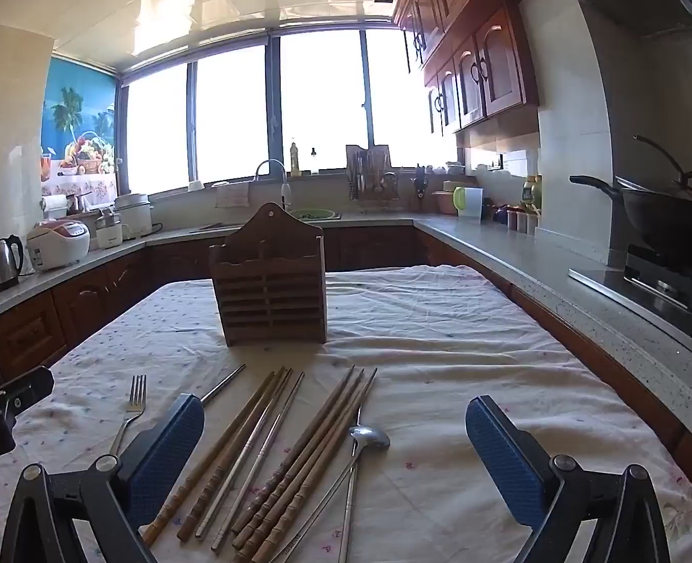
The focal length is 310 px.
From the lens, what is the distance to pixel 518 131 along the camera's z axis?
117.6 cm

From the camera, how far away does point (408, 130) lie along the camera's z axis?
1978mm

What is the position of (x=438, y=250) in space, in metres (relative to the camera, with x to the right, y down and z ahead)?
(0.322, -0.111, 1.057)

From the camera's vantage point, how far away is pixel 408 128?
1974 millimetres

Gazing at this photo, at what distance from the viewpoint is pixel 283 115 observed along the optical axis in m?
1.958

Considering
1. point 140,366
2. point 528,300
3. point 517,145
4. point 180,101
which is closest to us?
point 140,366

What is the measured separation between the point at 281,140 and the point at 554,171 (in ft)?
5.801

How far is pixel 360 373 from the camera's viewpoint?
0.329 m

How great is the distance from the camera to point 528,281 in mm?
476

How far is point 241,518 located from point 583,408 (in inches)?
12.55

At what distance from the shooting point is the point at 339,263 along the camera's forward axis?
1490 millimetres

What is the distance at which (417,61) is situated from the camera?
4.858 feet

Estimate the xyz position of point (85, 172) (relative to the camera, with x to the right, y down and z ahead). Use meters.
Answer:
(-1.807, -0.818, 1.525)

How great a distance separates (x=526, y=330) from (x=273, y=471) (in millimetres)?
382

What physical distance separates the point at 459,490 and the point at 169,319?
52.1cm

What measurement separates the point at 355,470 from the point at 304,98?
7.436 ft

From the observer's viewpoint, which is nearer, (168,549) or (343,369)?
(168,549)

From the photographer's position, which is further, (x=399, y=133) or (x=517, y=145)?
(x=399, y=133)

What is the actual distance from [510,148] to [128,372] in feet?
5.726

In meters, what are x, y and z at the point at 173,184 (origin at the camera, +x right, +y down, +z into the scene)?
(-1.301, -0.770, 2.056)

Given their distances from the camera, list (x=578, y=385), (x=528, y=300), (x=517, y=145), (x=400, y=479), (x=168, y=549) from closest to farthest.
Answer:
(x=168, y=549), (x=400, y=479), (x=578, y=385), (x=528, y=300), (x=517, y=145)

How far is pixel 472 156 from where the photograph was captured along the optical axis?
189.9cm

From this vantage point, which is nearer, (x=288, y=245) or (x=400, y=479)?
(x=400, y=479)
